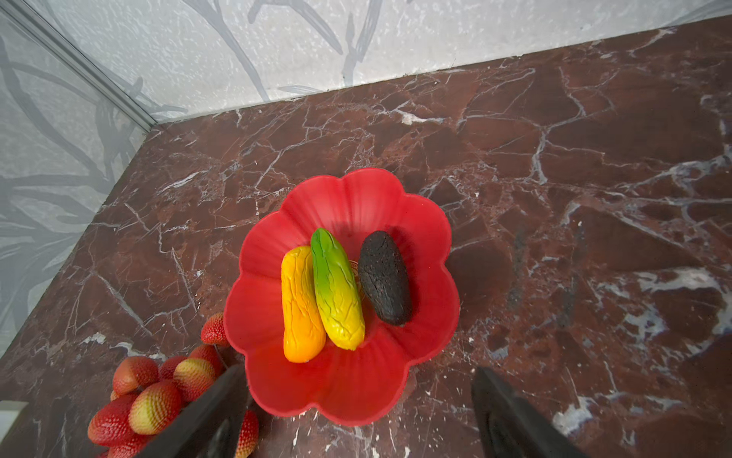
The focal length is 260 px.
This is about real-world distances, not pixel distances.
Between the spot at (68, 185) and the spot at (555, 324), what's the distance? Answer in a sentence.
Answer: The distance of the spot at (68, 185) from the spot at (555, 324) is about 92.6 cm.
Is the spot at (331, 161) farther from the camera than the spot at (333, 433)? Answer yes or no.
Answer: Yes.
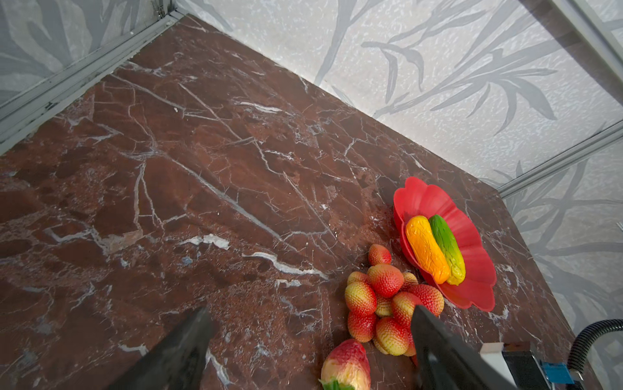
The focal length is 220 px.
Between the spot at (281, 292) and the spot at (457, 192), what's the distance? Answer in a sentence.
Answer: The distance of the spot at (281, 292) from the spot at (457, 192) is about 62.8 cm.
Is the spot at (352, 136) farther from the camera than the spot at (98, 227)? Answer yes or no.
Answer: Yes.
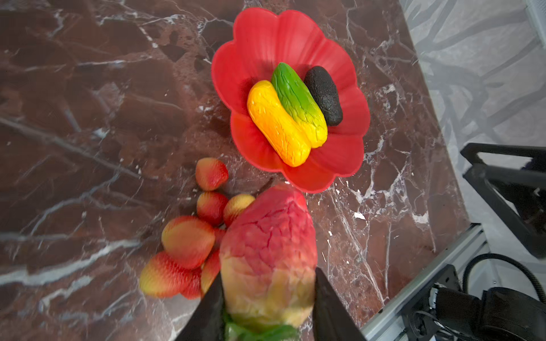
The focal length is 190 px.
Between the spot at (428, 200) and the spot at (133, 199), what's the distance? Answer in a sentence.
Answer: The distance of the spot at (428, 200) from the spot at (133, 199) is about 57.3 cm.
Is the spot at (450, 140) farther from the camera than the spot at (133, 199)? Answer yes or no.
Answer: Yes.
